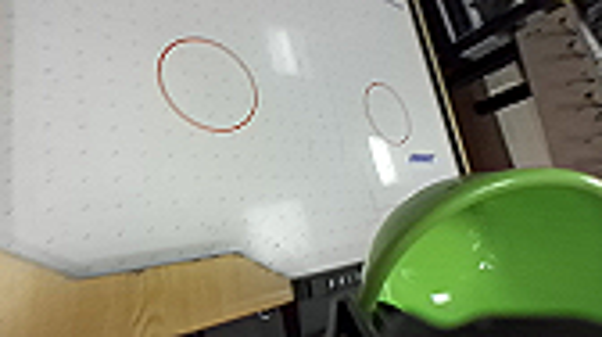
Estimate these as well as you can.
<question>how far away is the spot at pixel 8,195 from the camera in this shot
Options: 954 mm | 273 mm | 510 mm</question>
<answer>273 mm</answer>
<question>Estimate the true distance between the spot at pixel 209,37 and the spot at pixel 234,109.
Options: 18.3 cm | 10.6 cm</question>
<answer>10.6 cm</answer>
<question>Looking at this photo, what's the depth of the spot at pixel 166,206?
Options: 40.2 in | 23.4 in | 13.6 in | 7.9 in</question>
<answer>13.6 in</answer>
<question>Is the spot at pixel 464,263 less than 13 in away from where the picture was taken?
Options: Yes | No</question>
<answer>Yes</answer>
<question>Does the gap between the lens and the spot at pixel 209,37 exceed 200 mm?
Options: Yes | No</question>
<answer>Yes</answer>
